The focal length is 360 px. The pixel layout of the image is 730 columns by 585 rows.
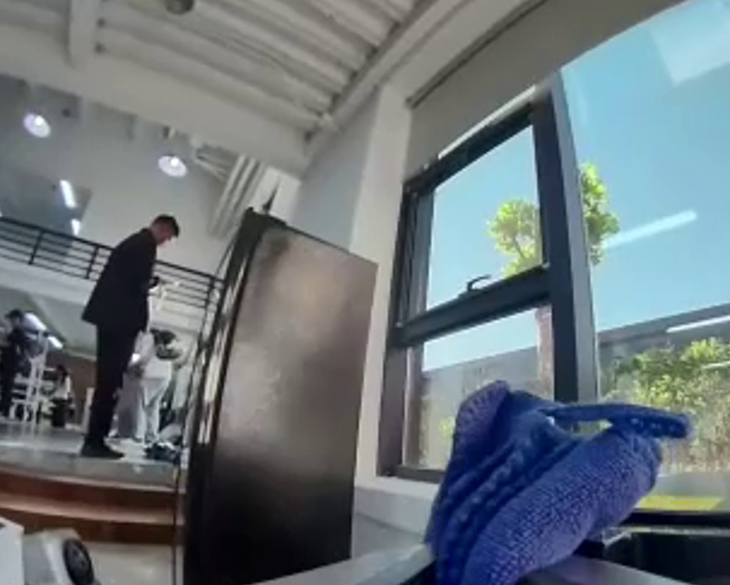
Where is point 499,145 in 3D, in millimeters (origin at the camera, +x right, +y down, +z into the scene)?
(586, -699, 1577)

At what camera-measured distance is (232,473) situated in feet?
2.55

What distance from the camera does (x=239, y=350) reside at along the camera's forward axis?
0.87m

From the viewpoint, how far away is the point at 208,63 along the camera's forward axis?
262.0 cm

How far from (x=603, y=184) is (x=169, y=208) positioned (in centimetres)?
813.6

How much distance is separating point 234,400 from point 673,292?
119.0 cm

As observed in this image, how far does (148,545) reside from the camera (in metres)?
1.36

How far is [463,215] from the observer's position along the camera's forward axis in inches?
65.03

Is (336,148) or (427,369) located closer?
(427,369)

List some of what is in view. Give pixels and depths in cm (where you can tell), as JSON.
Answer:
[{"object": "tall dark cabinet", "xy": [278, 393], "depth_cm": 88.2}, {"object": "cloth", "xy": [497, 516]}]

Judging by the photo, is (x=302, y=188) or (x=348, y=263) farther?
(x=302, y=188)

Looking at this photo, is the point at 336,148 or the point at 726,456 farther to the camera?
the point at 336,148

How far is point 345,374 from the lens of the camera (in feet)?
3.22

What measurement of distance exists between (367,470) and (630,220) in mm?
1457

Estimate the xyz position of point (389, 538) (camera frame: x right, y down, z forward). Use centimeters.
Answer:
(3.8, 71.3, 92.0)

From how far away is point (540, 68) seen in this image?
132.2 cm

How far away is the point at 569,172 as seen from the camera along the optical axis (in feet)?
3.66

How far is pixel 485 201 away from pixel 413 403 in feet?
3.19
